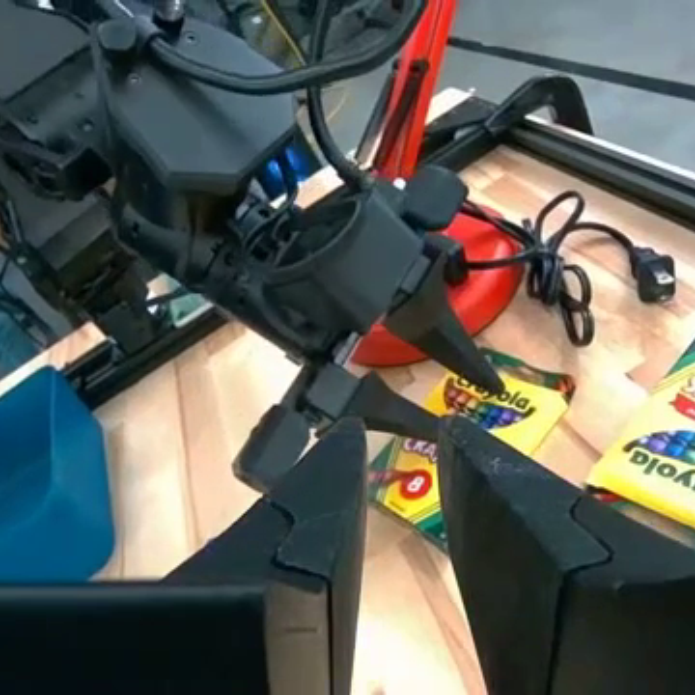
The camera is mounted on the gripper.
For the jaws to point directly at the box at x=404, y=489, the camera frame direction is down.
Along where the gripper points, the separation between its tips and the box at x=404, y=489 is 180 millimetres.
